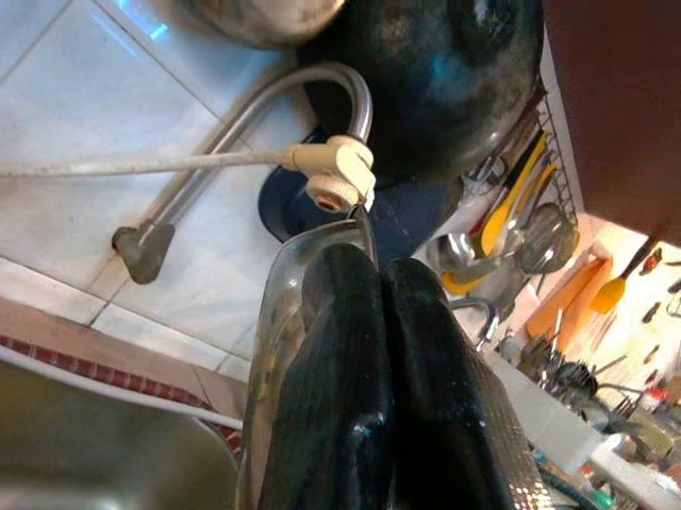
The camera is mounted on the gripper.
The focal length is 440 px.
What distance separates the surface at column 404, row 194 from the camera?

579 mm

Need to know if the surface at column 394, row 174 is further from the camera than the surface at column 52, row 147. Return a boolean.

true

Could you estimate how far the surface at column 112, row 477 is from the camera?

453 mm

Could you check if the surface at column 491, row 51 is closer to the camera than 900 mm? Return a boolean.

true

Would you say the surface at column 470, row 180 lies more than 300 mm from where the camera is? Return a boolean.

true

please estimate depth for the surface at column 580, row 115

674 mm

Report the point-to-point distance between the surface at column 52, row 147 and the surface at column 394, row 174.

334 mm

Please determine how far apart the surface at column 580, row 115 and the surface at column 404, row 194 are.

339 mm

